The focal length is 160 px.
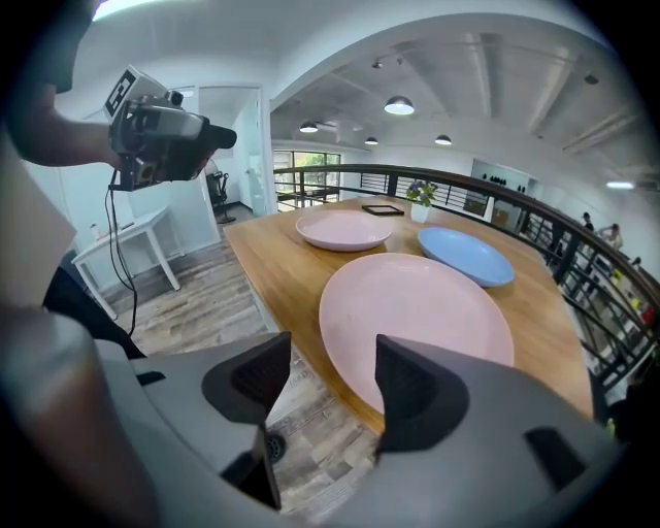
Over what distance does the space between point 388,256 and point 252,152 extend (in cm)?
322.1

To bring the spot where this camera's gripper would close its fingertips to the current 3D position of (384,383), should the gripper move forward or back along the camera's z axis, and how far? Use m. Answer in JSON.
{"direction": "back", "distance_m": 0.029}

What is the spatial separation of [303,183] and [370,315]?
7.071 ft

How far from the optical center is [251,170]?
2.598m

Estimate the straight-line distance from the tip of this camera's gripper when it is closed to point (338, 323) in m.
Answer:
0.065

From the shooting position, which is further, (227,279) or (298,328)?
(227,279)

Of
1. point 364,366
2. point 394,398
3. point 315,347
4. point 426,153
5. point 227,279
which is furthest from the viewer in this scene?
point 426,153

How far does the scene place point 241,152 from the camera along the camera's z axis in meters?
2.724

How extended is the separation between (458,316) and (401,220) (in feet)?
1.489

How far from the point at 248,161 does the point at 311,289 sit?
352.4cm

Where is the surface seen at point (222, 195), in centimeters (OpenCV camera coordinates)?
(-302.2, -182.7, 361.0)

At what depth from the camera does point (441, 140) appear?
3349 millimetres

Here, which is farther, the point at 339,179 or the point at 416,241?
the point at 339,179

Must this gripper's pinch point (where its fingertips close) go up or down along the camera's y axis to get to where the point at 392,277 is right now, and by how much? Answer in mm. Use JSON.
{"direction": "up", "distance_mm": 26}

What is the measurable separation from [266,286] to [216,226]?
2581 mm

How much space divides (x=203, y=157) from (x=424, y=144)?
646.5 centimetres

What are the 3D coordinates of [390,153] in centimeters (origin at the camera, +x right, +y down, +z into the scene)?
(224.5, -415.0, 506.8)

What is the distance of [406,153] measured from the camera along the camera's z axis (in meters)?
4.701

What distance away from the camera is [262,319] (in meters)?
1.056

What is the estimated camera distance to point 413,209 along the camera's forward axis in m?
0.541

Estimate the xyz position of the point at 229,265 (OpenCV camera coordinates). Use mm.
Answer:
(-1197, 48, 1640)

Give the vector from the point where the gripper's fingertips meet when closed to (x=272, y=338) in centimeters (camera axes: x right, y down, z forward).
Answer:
(-2.6, -0.9, -2.7)

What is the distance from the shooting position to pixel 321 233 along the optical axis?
0.402 metres

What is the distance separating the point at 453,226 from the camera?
53.6cm

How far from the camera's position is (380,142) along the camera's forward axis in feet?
16.645

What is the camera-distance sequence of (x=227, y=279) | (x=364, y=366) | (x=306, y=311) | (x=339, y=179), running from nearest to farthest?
(x=364, y=366), (x=306, y=311), (x=227, y=279), (x=339, y=179)

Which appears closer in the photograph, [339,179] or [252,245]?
[252,245]
